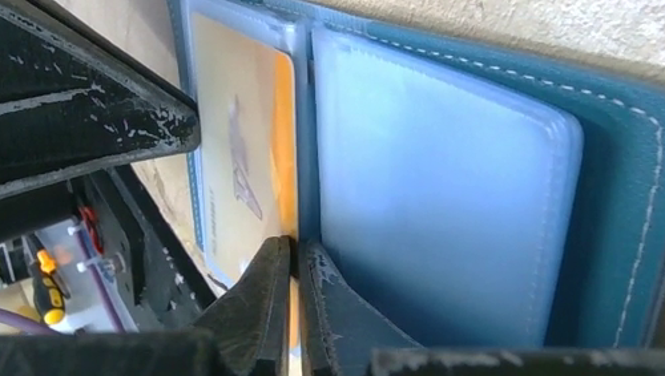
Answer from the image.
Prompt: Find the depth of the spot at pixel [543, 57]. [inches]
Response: 3.4 in.

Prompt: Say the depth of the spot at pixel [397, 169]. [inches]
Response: 4.2 in.

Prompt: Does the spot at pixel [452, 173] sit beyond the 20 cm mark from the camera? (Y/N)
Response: N.

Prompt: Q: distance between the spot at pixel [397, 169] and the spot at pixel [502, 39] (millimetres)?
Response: 30 mm.

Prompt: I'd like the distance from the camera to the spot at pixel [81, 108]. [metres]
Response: 0.157 m.

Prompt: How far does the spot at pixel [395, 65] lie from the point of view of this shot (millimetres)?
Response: 101 mm.

